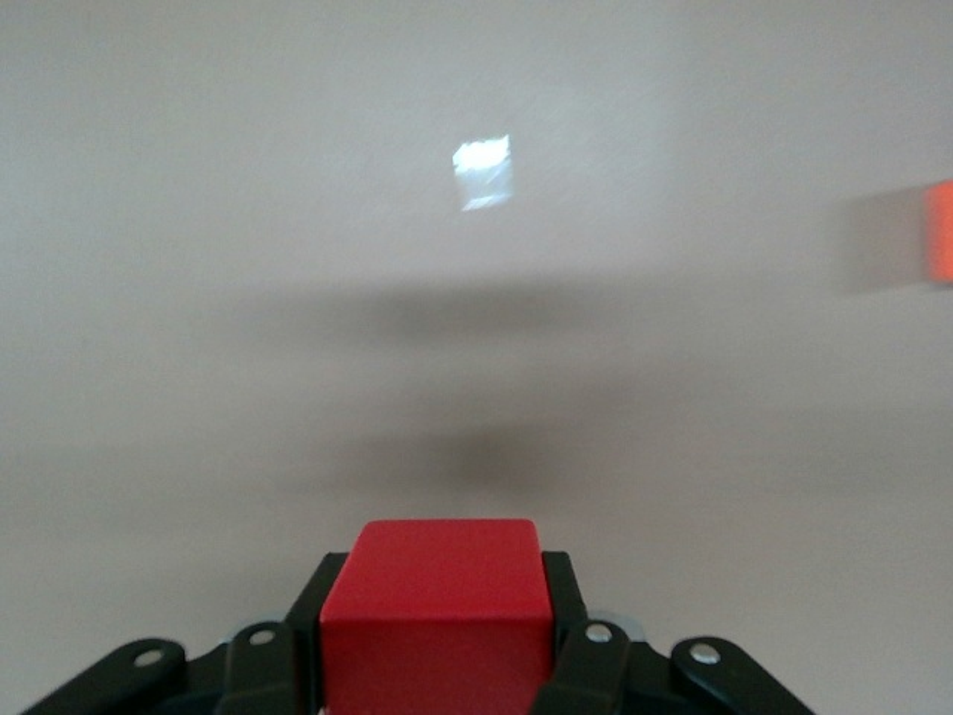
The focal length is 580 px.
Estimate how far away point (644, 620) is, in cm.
35.0
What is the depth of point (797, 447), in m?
0.324
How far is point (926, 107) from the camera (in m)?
0.283
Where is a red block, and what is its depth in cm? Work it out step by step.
Pixel: (435, 614)
Opposite edges: (320, 617), (551, 617)
Apparent size = 551 - 320 = 231 px
Real size ≈ 4.5 cm
Distance from the camera = focal length · real size / apparent size = 580 · 4.5 / 231 = 11.3 cm
